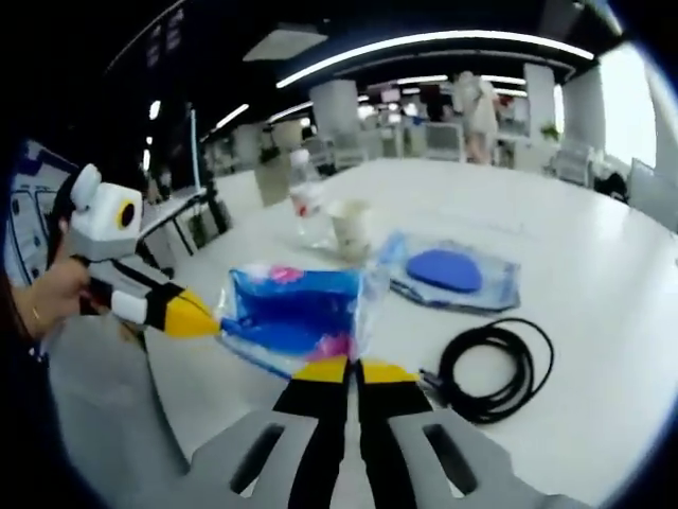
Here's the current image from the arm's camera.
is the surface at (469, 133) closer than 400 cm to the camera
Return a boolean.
True
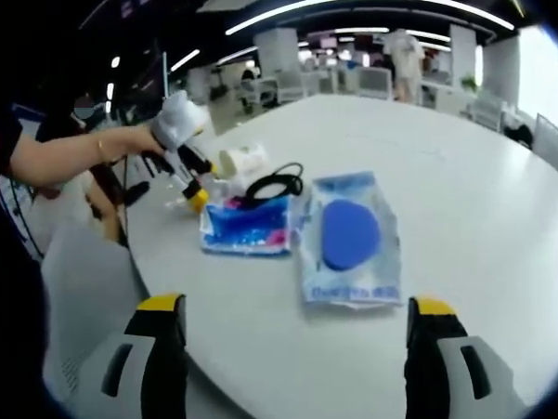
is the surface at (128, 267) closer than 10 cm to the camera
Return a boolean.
False
